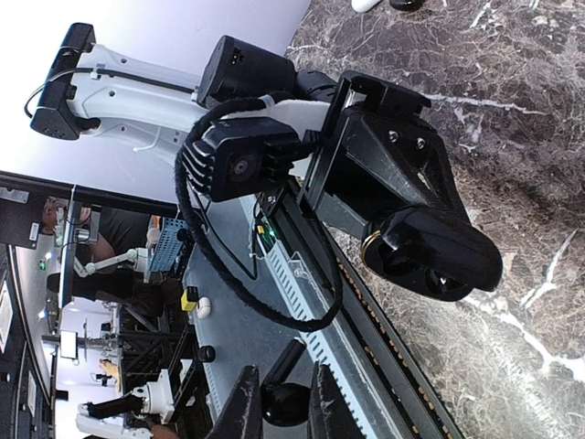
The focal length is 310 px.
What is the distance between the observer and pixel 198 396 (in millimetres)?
707

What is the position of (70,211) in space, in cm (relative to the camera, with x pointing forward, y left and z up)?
(77.4, 62.5, 2.5)

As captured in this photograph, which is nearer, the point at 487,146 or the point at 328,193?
the point at 328,193

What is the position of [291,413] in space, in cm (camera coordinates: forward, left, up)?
(7.9, -0.2, -5.6)

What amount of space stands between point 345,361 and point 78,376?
3.606 m

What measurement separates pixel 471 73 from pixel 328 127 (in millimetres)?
194

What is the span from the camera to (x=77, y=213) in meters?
0.801

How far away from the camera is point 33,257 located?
362.5 centimetres

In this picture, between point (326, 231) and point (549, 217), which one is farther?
point (326, 231)

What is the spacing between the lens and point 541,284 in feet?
0.574

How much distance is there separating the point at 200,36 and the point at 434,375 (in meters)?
0.691

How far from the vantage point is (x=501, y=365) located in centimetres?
18.7

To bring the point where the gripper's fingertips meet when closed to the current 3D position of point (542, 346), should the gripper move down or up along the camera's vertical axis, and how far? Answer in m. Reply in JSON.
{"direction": "down", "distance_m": 0.041}

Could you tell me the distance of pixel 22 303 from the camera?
3633mm

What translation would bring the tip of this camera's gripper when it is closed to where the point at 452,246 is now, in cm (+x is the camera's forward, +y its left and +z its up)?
(0.1, -5.6, 4.3)

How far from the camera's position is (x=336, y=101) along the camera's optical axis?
169mm

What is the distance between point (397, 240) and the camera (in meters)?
0.099

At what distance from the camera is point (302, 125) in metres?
0.180

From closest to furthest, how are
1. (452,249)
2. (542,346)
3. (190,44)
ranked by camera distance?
(452,249)
(542,346)
(190,44)

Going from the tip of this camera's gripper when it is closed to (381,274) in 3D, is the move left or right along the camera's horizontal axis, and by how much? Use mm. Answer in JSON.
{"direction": "right", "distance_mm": 39}

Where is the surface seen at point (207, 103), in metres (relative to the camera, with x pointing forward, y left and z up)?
(0.220, 0.057, 0.087)

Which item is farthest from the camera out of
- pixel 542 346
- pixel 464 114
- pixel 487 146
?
pixel 464 114

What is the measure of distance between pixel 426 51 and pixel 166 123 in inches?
11.50

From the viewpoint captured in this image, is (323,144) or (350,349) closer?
(323,144)

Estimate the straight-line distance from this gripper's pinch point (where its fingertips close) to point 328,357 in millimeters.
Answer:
287

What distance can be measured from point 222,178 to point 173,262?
96.1 cm

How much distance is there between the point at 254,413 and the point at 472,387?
232 millimetres
